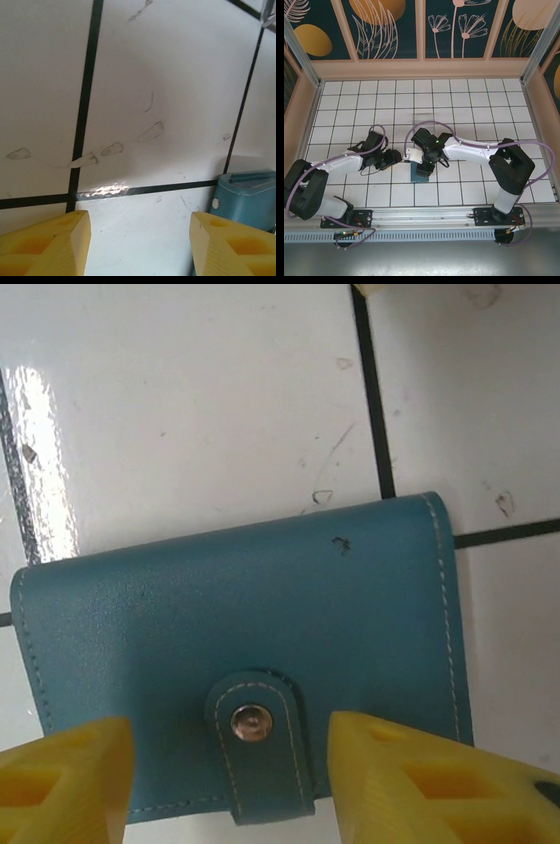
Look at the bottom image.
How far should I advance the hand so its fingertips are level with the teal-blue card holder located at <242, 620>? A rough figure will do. Approx. 3 centimeters
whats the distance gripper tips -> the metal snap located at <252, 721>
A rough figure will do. Approx. 2 centimeters
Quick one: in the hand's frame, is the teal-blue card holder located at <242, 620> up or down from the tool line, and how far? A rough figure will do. Up: 1 centimeter
